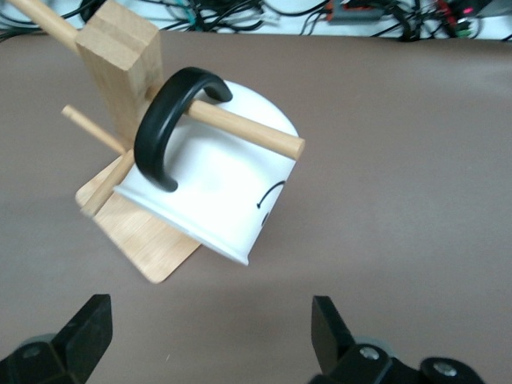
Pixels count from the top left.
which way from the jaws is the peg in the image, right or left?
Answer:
right
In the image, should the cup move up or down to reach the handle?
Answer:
up
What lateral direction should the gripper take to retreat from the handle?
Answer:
right
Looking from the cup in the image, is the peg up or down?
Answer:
up
